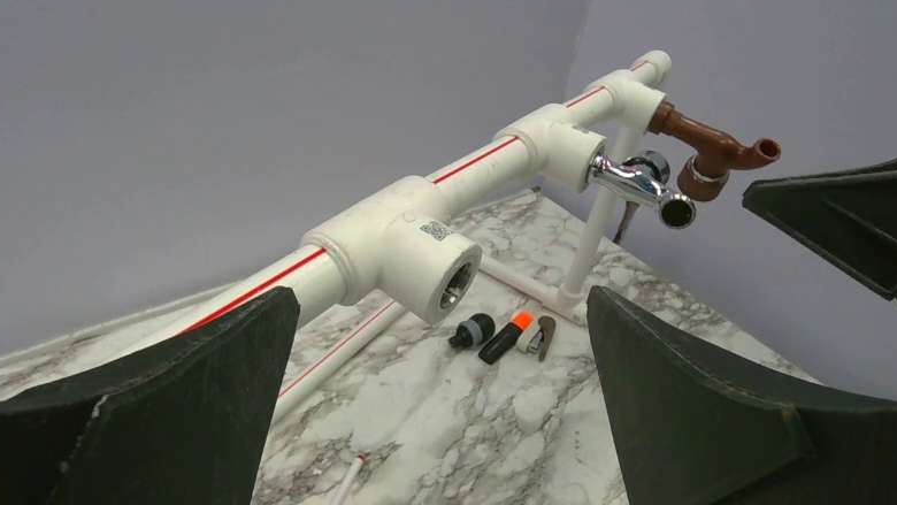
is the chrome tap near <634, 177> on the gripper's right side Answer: Yep
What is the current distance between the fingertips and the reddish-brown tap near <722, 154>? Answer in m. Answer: About 0.329m
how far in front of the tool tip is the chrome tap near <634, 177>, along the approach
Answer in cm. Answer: About 13.4cm
